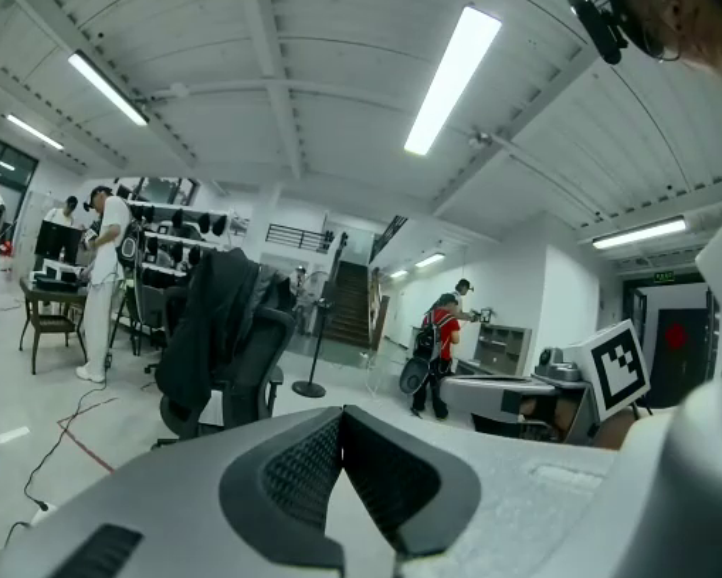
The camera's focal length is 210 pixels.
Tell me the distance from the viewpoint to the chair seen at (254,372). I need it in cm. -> 79.9 cm.
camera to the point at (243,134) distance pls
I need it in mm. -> 2190 mm.
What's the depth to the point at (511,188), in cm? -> 225.2 cm.
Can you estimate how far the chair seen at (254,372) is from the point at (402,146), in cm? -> 252.0 cm.
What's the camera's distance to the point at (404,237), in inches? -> 182.8 in.
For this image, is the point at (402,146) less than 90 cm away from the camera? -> No.
